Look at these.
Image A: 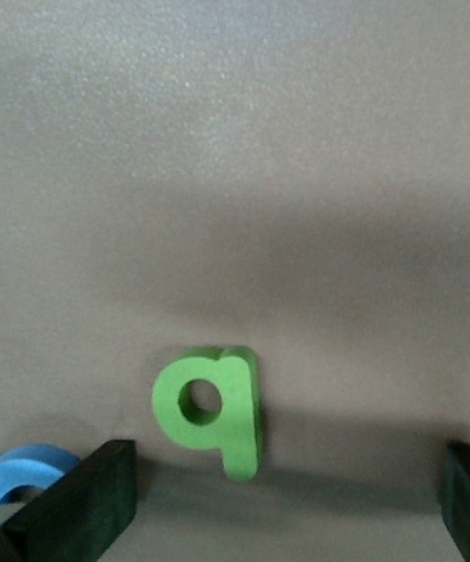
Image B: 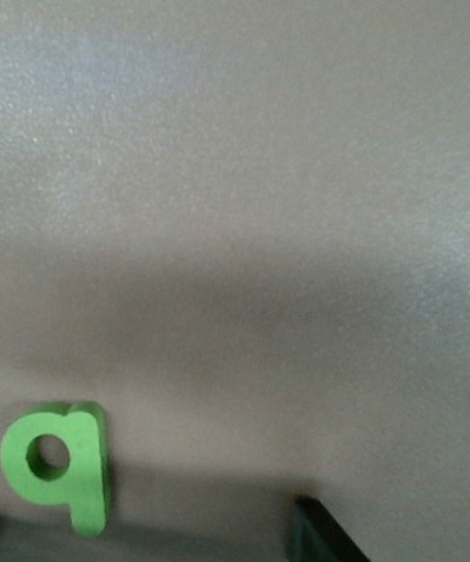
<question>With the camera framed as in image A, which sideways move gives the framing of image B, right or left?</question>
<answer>right</answer>
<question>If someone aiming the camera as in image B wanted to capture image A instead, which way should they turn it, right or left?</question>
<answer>left</answer>
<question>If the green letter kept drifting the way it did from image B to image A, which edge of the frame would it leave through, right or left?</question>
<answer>right</answer>
